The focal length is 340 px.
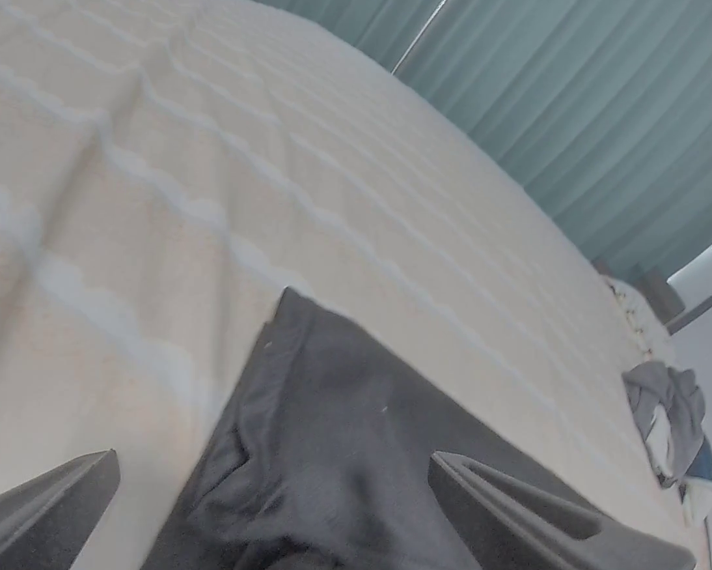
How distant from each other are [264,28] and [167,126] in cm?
51.0

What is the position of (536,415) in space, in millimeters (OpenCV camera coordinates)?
(152, 102, 259)

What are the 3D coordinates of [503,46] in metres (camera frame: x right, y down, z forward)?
(0.652, -0.960, 1.215)

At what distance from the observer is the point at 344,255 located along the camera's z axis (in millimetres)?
214

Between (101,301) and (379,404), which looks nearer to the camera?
(101,301)

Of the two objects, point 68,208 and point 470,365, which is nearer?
point 68,208

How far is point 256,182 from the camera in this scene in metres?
0.200

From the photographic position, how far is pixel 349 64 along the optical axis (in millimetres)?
723

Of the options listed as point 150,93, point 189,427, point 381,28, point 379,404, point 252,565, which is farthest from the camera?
point 381,28

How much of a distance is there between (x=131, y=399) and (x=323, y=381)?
70 millimetres

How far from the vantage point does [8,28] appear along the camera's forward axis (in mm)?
135

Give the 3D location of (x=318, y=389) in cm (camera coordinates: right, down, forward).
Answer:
(-1.3, 3.9, 12.4)

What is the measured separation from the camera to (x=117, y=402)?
0.285 ft

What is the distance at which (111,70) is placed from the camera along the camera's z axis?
7.01 inches

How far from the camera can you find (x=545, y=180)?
1.478 meters

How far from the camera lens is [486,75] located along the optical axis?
1.298m

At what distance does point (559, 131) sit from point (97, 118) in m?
1.690

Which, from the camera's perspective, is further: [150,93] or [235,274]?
[150,93]

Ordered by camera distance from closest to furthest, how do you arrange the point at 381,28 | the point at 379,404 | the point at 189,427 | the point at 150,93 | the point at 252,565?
the point at 252,565
the point at 189,427
the point at 379,404
the point at 150,93
the point at 381,28

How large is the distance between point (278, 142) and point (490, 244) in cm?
30.0

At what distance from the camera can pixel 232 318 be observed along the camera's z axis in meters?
0.135

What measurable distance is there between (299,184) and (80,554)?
232 mm

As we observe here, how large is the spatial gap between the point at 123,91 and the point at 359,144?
9.61 inches
